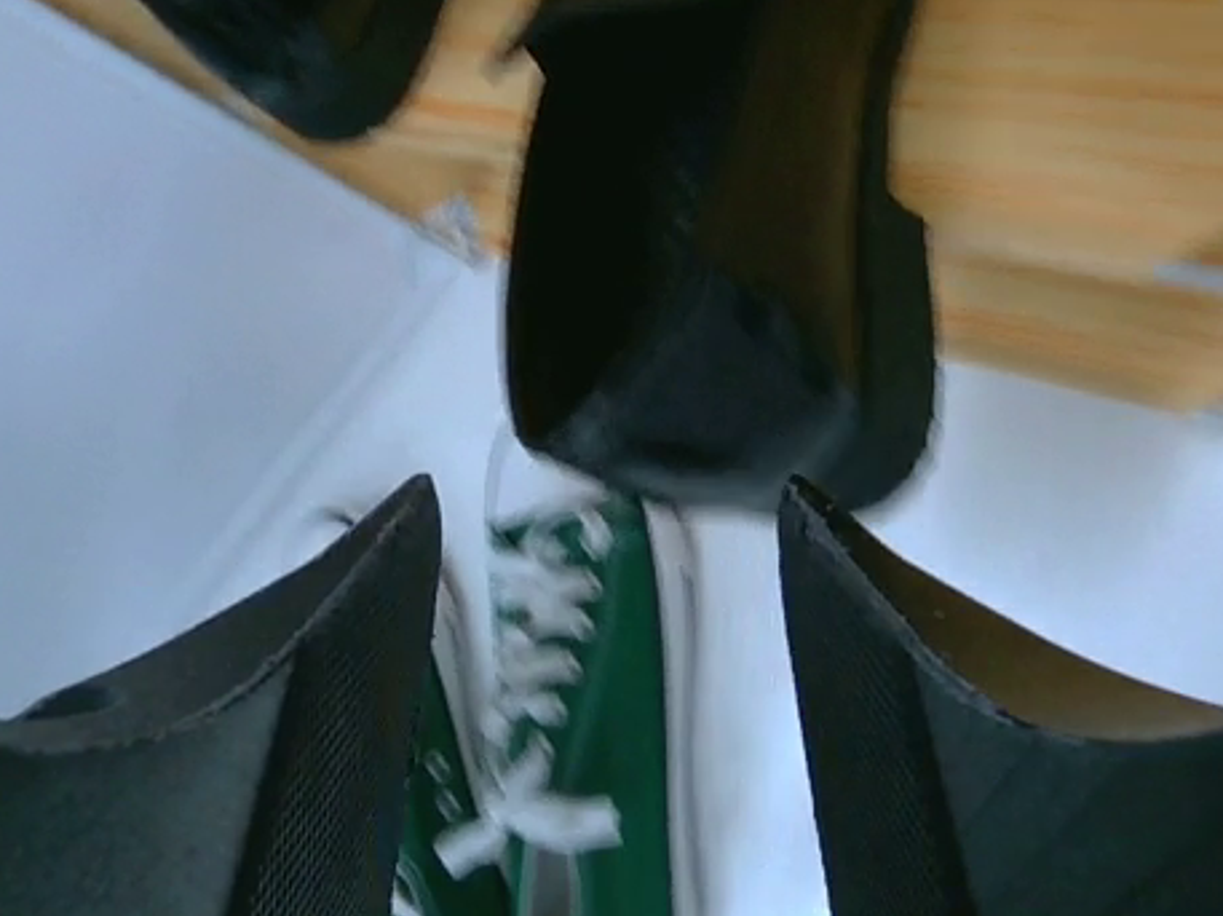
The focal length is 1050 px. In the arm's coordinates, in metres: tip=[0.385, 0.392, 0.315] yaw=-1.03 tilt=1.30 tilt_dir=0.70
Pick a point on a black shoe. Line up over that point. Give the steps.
Black shoe: at (721, 303)
Where the gripper would land: (1007, 670)
Offset right in the picture ≈ -0.009 m
Offset up in the picture ≈ 0.059 m
Picture right, in the arm's axes = (cos(yaw), sin(yaw)) = (cos(-1.03), sin(-1.03)) = (0.515, -0.857)
Picture up, in the arm's axes = (-sin(yaw), cos(yaw)) = (0.857, 0.515)
Move = offset right · picture right + offset up · picture up = -0.009 · (0.515, -0.857) + 0.059 · (0.857, 0.515) = (0.046, 0.038) m
Target = tip + move = (0.385, 0.392) + (0.046, 0.038) = (0.431, 0.430) m
Length of the move = √(0.046² + 0.038²) = 0.060 m
Already lined up (within 0.02 m)? 0.060 ≥ 0.02, so no
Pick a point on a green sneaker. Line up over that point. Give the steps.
Green sneaker: at (590, 727)
Where the gripper would land: (1007, 670)
Offset right in the picture ≈ -0.153 m
Offset up in the picture ≈ -0.016 m
Picture right, in the arm's axes = (cos(yaw), sin(yaw)) = (cos(-1.03), sin(-1.03)) = (0.515, -0.857)
Picture up, in the arm's axes = (-sin(yaw), cos(yaw)) = (0.857, 0.515)
Move = offset right · picture right + offset up · picture up = -0.153 · (0.515, -0.857) + (-0.016) · (0.857, 0.515) = (-0.093, 0.123) m
Target = tip + move = (0.385, 0.392) + (-0.093, 0.123) = (0.292, 0.515) m
Length of the move = √((-0.093)² + 0.123²) = 0.154 m
Already lined up (within 0.02 m)? 0.154 ≥ 0.02, so no
